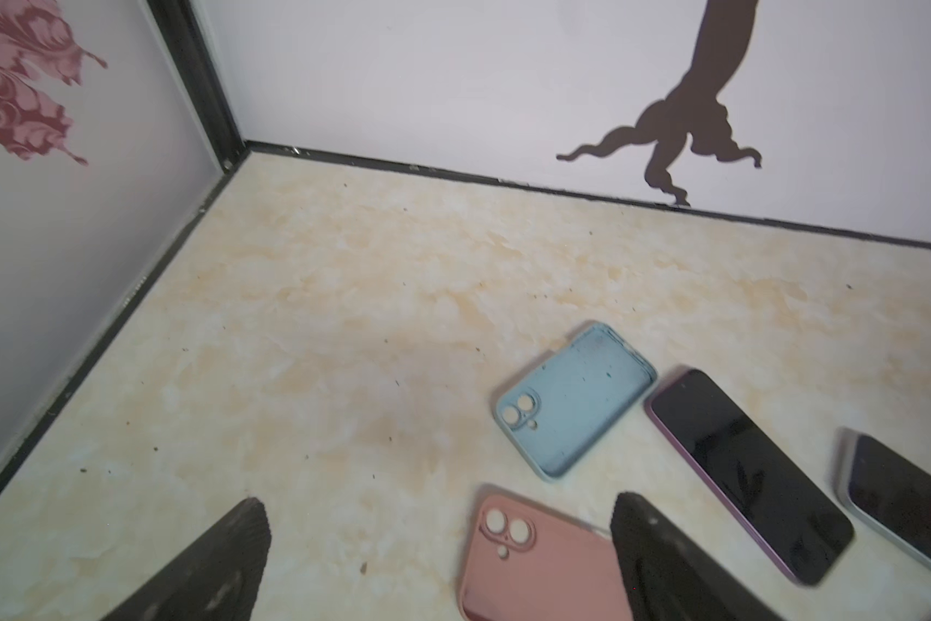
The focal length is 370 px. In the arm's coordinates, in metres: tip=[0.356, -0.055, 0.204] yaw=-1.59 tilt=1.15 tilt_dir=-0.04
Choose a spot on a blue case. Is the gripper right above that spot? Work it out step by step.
Blue case: at (597, 376)
Going straight down, the gripper lands at: (422, 588)
Error right in the image ≈ 0.155 m
Error up in the image ≈ 0.147 m
Image right, in the arm's axes = (cos(yaw), sin(yaw)) = (cos(-1.59), sin(-1.59)) = (-0.019, -1.000)
Image up, in the arm's axes = (-sin(yaw), cos(yaw)) = (1.000, -0.019)
Move = error right × image right + error up × image up = 0.155 × (-0.019, -1.000) + 0.147 × (1.000, -0.019) = (0.144, -0.158) m
Target = tip + move = (0.356, -0.055) + (0.144, -0.158) = (0.500, -0.213) m
Length of the move = √(0.144² + (-0.158)²) = 0.214 m
Lined up (within 0.02 m)? 0.214 ≥ 0.02, so no
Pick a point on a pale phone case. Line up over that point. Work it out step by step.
Pale phone case: at (542, 585)
Going straight down, the gripper lands at: (422, 588)
Error right in the image ≈ 0.080 m
Error up in the image ≈ 0.002 m
Image right, in the arm's axes = (cos(yaw), sin(yaw)) = (cos(-1.59), sin(-1.59)) = (-0.019, -1.000)
Image up, in the arm's axes = (-sin(yaw), cos(yaw)) = (1.000, -0.019)
Move = error right × image right + error up × image up = 0.080 × (-0.019, -1.000) + 0.002 × (1.000, -0.019) = (0.000, -0.080) m
Target = tip + move = (0.356, -0.055) + (0.000, -0.080) = (0.356, -0.135) m
Length of the move = √(0.000² + (-0.080)²) = 0.080 m
Lined up before the move (within 0.02 m)? 0.080 ≥ 0.02, so no
